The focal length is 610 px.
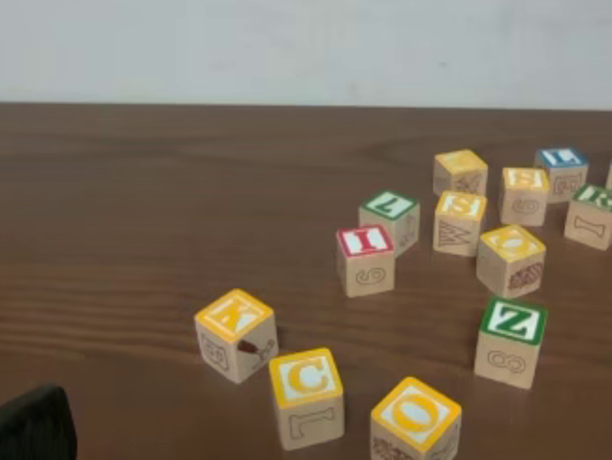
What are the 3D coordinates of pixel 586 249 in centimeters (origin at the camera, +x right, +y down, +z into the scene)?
(18.7, 1.3, 39.2)

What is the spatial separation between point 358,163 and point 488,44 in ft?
0.597

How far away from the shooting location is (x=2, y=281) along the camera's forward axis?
1.335 ft

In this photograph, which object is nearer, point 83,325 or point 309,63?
point 83,325

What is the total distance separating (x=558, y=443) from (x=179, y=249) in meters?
0.263

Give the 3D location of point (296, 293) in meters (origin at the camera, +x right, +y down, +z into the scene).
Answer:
(-0.005, 0.038, 0.378)

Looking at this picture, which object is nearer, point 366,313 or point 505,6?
point 366,313

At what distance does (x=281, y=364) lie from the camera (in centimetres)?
28.8

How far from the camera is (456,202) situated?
1.295 ft

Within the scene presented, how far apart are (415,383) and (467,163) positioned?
213mm

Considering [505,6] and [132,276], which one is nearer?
[132,276]

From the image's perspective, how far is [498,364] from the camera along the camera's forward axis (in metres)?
0.302

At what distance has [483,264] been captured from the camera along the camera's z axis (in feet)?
1.193

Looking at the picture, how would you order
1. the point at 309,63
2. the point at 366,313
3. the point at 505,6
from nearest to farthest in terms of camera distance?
1. the point at 366,313
2. the point at 505,6
3. the point at 309,63

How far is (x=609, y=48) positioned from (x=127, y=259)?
46.2 centimetres

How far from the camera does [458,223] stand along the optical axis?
384mm

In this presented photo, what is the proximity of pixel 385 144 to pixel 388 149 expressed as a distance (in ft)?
0.042

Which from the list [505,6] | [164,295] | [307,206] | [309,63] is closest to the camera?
[164,295]

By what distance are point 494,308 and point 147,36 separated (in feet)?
1.486

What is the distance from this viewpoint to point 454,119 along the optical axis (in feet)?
1.884

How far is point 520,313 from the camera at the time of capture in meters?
0.305

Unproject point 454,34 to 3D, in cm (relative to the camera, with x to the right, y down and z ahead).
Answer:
(14.1, -18.4, 56.0)

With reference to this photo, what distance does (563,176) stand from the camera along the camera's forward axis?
1.409ft
